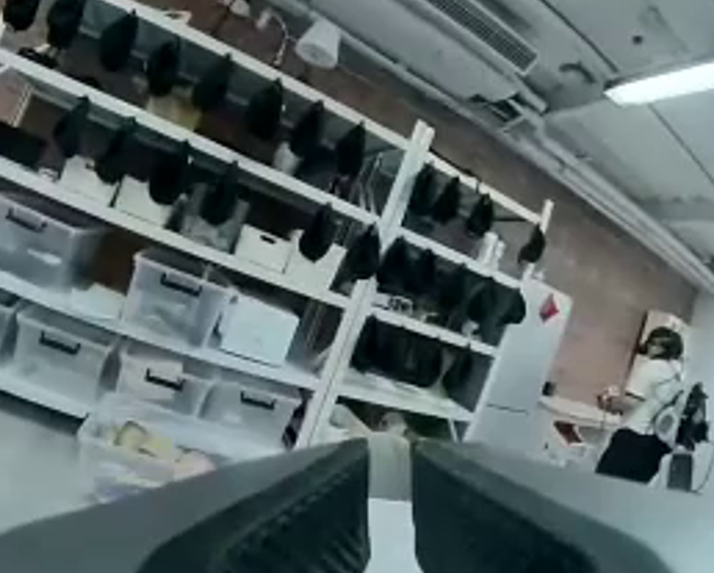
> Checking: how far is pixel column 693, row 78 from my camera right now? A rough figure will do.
about 1.6 m
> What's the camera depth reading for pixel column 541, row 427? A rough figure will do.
about 3.4 m
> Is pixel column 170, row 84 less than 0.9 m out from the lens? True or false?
false
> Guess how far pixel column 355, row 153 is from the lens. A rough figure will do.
about 2.2 m
